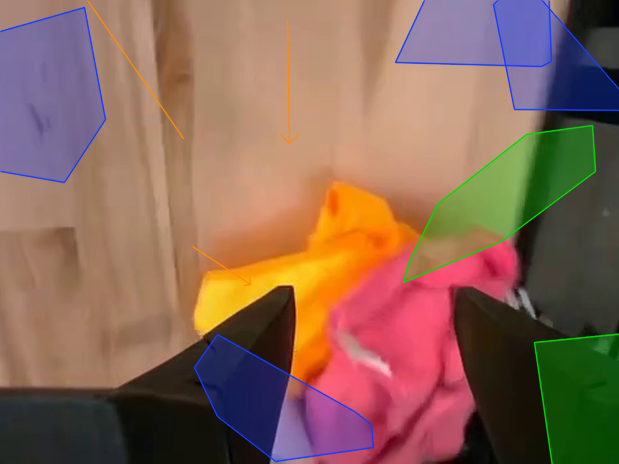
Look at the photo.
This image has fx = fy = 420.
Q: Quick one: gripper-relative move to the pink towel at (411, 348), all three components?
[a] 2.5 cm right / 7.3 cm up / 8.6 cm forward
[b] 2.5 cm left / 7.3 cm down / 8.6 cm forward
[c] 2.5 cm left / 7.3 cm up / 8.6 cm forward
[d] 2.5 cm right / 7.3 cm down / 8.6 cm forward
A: d
